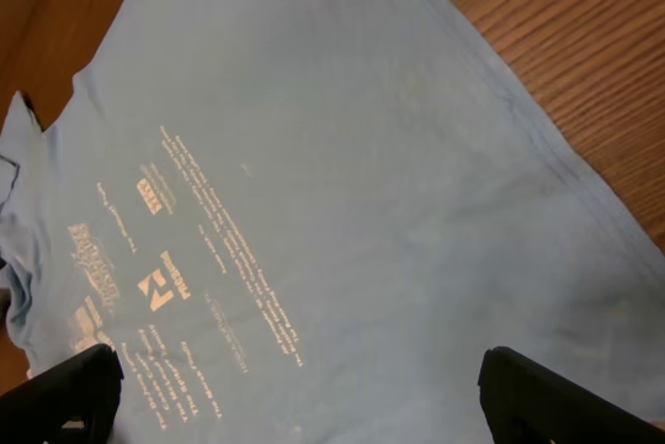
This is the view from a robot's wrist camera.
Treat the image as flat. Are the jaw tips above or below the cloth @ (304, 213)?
Below
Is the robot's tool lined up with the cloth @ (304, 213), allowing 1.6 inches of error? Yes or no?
No
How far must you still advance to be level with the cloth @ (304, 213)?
236 millimeters
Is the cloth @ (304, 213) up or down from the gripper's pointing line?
Down
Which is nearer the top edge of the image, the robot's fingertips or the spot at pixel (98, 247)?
The spot at pixel (98, 247)
